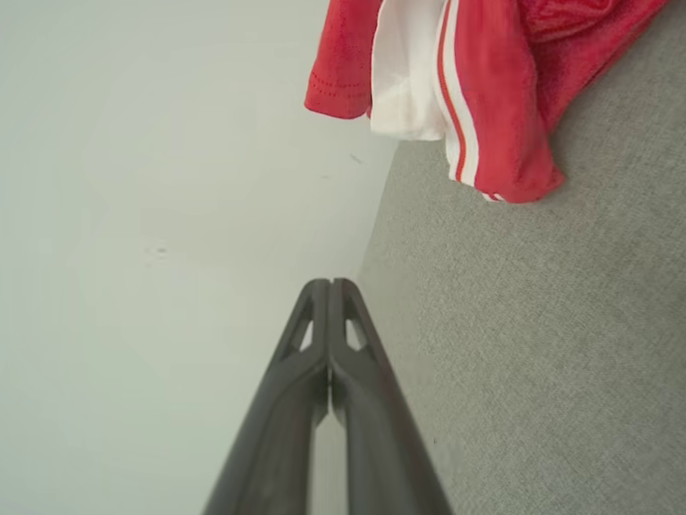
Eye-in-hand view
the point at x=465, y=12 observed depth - 15.9 cm
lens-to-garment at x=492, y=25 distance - 15.2 cm
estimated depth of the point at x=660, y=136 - 14.7 cm
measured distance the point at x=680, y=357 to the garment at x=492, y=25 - 12.3 cm
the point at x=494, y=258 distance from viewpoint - 23.0 cm
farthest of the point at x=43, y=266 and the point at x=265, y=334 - The point at x=265, y=334
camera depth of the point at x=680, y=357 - 13.7 cm
